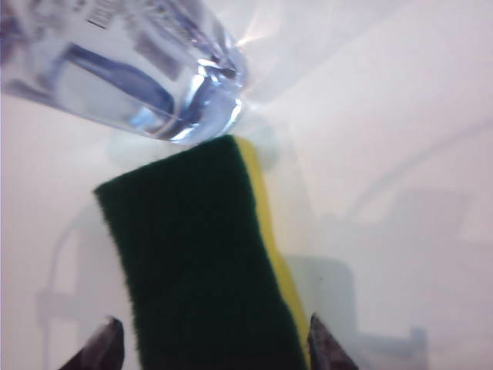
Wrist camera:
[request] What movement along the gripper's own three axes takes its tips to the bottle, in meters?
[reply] Left 0.022 m, up 0.056 m and forward 0.046 m
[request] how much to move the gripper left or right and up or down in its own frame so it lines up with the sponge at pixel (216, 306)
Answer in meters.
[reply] Left 0.005 m and down 0.034 m
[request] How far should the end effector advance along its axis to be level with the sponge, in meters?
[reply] 0.032 m
